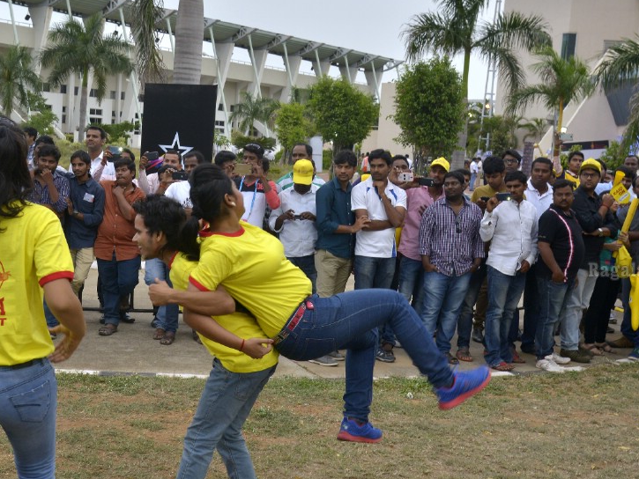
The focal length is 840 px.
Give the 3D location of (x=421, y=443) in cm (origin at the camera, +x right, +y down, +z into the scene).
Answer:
(70, 141, 581)

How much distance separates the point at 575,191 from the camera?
893 cm

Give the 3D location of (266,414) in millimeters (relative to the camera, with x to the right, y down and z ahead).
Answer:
(-396, 1306, 6225)

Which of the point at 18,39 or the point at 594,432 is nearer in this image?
the point at 594,432

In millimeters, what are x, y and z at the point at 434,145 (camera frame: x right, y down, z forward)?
(4533, -3723, 33408)

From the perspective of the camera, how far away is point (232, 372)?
12.9 ft

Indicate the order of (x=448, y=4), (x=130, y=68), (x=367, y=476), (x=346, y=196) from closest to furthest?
1. (x=367, y=476)
2. (x=346, y=196)
3. (x=448, y=4)
4. (x=130, y=68)

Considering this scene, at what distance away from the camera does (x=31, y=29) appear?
202 ft

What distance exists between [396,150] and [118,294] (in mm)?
60971

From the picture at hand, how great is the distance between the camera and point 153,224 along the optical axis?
385cm

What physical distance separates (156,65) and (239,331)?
11.2 m

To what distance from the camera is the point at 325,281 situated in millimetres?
8499

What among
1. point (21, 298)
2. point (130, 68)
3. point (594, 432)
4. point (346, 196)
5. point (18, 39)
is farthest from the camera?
point (18, 39)

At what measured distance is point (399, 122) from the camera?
34.3 m

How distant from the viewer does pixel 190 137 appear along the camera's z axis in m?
10.8

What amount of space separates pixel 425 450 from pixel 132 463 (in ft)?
6.38

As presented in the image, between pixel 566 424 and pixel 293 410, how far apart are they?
7.00ft

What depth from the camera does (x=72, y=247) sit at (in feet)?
28.5

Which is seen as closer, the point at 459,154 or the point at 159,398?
the point at 159,398

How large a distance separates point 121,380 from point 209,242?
351cm

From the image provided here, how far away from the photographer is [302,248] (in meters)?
8.42

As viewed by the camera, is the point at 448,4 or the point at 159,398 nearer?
the point at 159,398

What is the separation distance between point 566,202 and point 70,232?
5059mm
